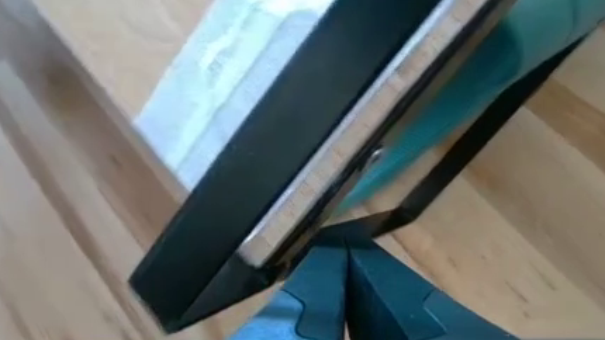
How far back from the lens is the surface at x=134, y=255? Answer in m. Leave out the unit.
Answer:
0.311
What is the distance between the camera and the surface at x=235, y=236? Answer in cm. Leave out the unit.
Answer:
9.5
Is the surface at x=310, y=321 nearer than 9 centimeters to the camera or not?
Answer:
Yes
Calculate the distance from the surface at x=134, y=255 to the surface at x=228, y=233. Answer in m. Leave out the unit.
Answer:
0.242
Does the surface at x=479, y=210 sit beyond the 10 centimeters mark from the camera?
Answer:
Yes
